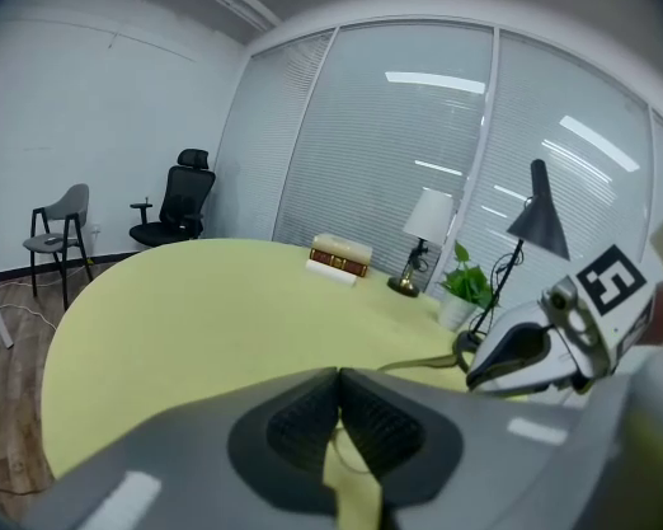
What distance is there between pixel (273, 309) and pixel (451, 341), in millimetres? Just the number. 426
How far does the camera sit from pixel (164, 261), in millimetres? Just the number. 368
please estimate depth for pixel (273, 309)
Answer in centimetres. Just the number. 34.3
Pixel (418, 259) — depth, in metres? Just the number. 0.659
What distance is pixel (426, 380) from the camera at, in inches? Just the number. 10.2
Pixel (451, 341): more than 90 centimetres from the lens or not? nope
